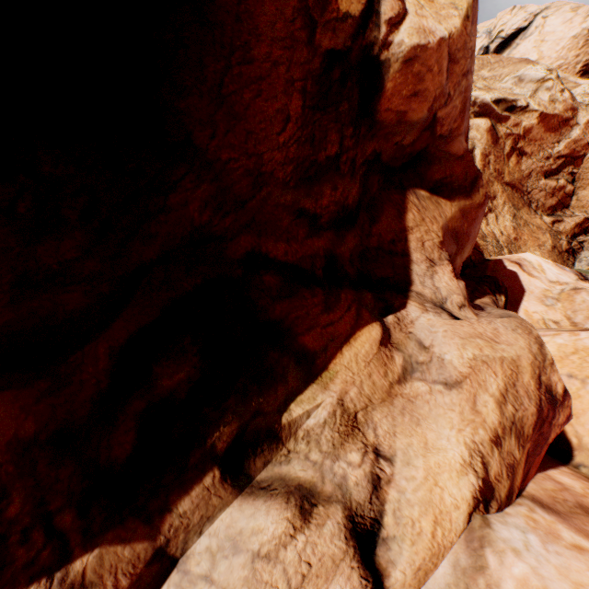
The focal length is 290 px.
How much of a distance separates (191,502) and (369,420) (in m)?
2.01

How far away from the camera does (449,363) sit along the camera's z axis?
156 inches

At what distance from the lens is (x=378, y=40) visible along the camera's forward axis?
4.36 m

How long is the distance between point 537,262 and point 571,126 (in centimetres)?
953

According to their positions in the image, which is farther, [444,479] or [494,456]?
[494,456]

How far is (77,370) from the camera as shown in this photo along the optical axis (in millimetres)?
2639

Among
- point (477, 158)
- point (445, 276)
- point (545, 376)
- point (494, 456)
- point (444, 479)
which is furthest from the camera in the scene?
point (477, 158)

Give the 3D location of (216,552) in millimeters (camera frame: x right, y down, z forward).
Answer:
(-710, 2356, 2688)

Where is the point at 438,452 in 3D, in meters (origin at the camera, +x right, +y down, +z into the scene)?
(1.66, 1.82, 3.39)

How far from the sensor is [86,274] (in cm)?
300

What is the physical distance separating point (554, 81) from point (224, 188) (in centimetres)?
2102

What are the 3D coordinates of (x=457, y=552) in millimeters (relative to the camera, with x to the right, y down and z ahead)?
(1627, 2571, 2934)

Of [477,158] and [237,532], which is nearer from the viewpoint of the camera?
[237,532]

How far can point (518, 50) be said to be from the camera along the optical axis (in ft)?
249

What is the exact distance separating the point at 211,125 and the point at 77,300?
2.47 meters

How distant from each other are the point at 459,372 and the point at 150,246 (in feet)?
13.7

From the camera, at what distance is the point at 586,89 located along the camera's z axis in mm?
18656

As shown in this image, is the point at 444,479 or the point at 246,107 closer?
the point at 444,479

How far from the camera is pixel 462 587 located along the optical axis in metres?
2.66

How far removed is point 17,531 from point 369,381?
343cm

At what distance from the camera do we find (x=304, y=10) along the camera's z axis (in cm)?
375

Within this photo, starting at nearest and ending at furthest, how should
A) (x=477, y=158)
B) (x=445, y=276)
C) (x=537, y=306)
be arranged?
(x=445, y=276) < (x=537, y=306) < (x=477, y=158)

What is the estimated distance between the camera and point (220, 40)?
346cm
